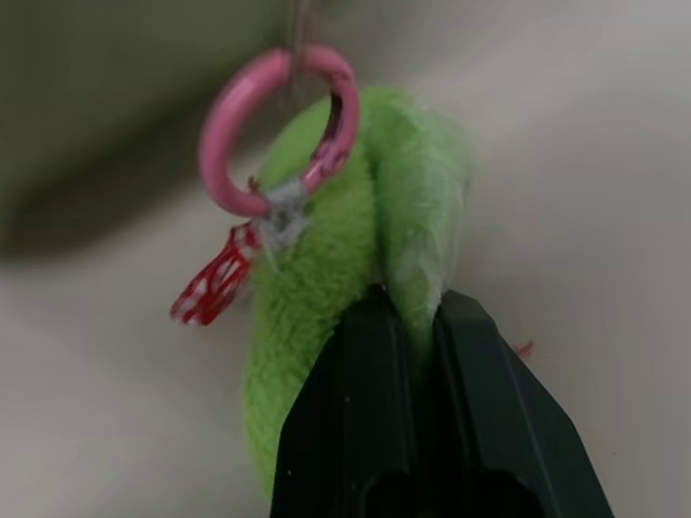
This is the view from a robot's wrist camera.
At which pixel can you see the small lime-green fuzzy plush keychain, and how far away, in centimetres?
Answer:
(339, 246), 8.6 cm
Need depth of the surface at (407, 188) from the camera. Answer in centimetres. Tell me briefly.
Answer:
8.8 cm, roughly.
What's the distance from my viewpoint to the surface at (331, 276)? Answer in centimetres. Tell me briefly.
Answer:
Estimated at 8.5 cm.
